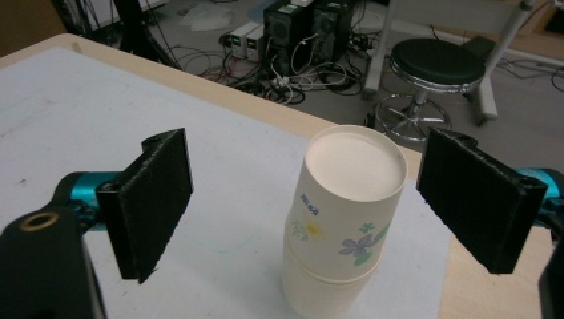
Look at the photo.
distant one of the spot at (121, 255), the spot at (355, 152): The spot at (355, 152).
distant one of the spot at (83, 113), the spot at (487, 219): The spot at (83, 113).
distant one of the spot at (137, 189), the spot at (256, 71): The spot at (256, 71).
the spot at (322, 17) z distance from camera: 156.0 cm.
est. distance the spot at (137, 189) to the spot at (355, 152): 11.6 cm.
